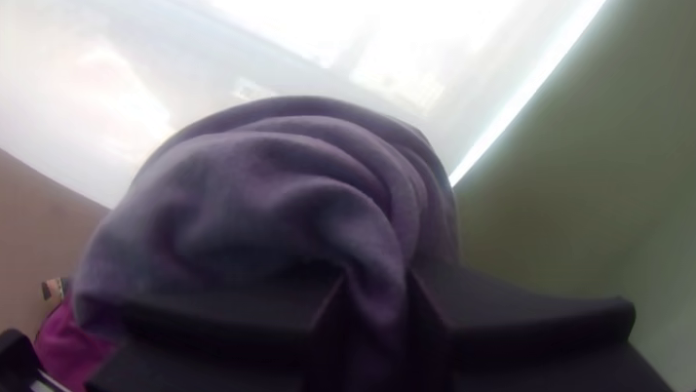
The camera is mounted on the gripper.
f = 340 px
[request] Is it the point at x=106, y=135 or the point at x=584, y=108 that's closer to the camera?
[reply] The point at x=584, y=108
[request] Is it the point at x=327, y=29 or the point at x=361, y=97 that's closer to the camera?
[reply] The point at x=327, y=29
[request] Find the real distance, not the image one, between the point at x=347, y=96 and the point at x=327, y=29. Report lengths in millimeters. No need to be exact.
[reply] About 113 millimeters
[request] distance from camera to the point at x=160, y=73? Report lengths in millimeters. No need to be exact.
[reply] About 472 millimeters
[request] How far from the point at x=106, y=135 is the point at x=584, y=108? Report lengths in millimeters. No need to be exact.
[reply] About 875 millimeters
[request] Please report the distance between the lens and the point at x=347, y=96. Report lengths in millimeters. No need to be exact.
[reply] About 513 millimeters
